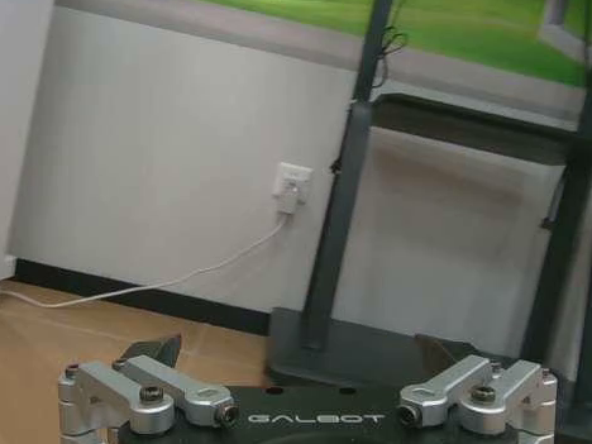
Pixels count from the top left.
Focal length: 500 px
The camera's distance to point column 232, row 103 comes out to 121 centimetres.
Point column 340, row 25 is at a depth of 122 centimetres.
The real-world distance between point column 232, row 103 and point column 510, row 95 is approximately 69 centimetres.
